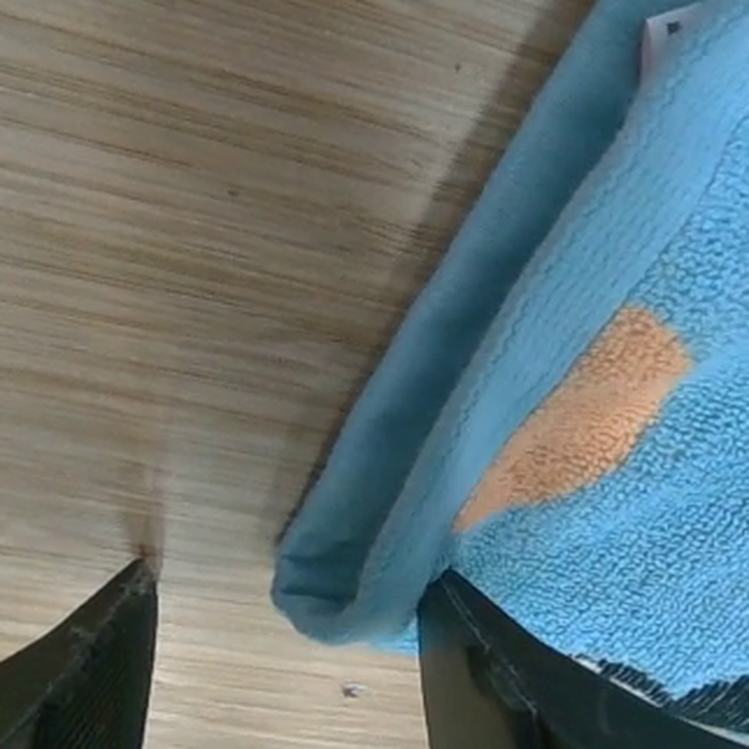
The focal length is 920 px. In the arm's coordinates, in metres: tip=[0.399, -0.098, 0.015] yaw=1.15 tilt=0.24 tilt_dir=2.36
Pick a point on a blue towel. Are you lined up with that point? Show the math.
Blue towel: at (712, 396)
Spot straight below the gripper: (293, 581)
Gap right in the image ≈ 0.060 m
Gap up in the image ≈ 0.035 m
Image right, in the arm's axes = (cos(yaw), sin(yaw)) = (cos(1.15), sin(1.15)) = (0.408, 0.913)
Image up, in the arm's axes = (-sin(yaw), cos(yaw)) = (-0.913, 0.408)
Move = gap right × image right + gap up × image up = 0.060 × (0.408, 0.913) + 0.035 × (-0.913, 0.408) = (-0.007, 0.069) m
New position = tip + move = (0.399, -0.098) + (-0.007, 0.069) = (0.392, -0.029) m
Length of the move = √((-0.007)² + 0.069²) = 0.069 m
Lined up (within 0.02 m)? 0.069 ≥ 0.02, so no
